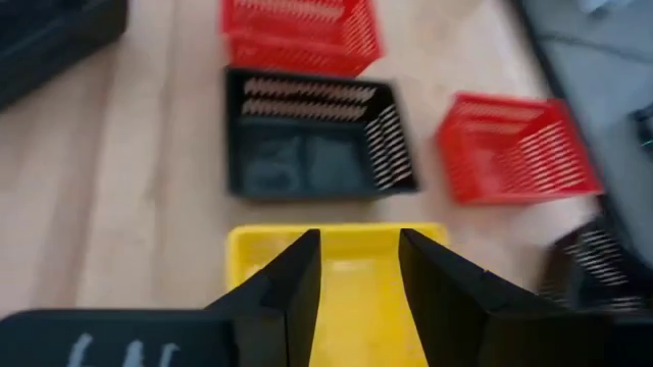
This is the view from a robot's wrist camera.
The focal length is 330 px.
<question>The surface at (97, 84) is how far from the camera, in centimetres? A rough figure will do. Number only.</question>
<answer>27</answer>
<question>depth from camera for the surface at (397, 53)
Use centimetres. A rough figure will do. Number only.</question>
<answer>40</answer>
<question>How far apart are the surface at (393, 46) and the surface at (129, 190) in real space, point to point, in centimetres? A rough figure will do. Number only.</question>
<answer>33</answer>
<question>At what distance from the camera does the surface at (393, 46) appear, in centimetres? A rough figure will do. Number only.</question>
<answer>41</answer>
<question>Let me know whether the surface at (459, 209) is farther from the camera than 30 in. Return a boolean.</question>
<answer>False</answer>
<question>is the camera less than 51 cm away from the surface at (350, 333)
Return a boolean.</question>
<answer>True</answer>
